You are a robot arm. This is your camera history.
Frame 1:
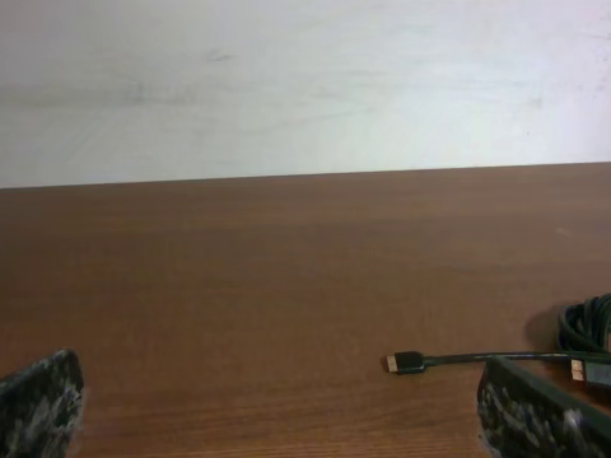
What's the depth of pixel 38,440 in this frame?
approximately 7.7 centimetres
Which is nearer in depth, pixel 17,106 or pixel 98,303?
pixel 98,303
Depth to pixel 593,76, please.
approximately 60.6 centimetres
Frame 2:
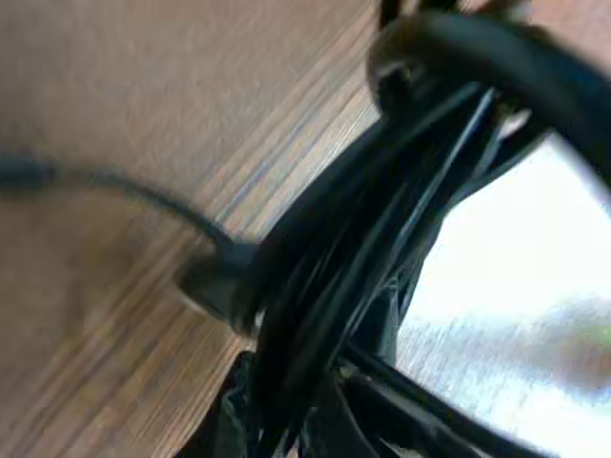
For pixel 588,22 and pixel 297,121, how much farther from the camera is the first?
approximately 13.7 centimetres
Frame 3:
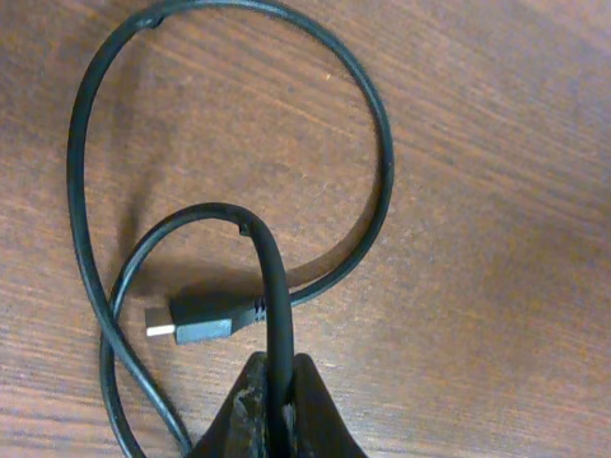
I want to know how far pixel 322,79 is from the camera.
approximately 18.8 centimetres
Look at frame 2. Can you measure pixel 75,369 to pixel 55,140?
approximately 9.5 centimetres
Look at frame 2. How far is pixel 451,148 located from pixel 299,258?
approximately 4.2 centimetres
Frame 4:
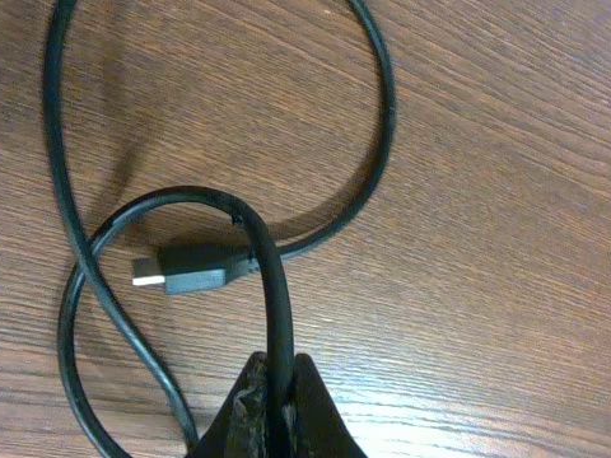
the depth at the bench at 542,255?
approximately 22.1 centimetres
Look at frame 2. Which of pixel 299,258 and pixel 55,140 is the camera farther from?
pixel 55,140
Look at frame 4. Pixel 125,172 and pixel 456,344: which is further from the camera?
pixel 456,344
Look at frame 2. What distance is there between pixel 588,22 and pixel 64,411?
approximately 46.1 centimetres
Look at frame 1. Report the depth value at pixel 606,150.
approximately 66.7 centimetres
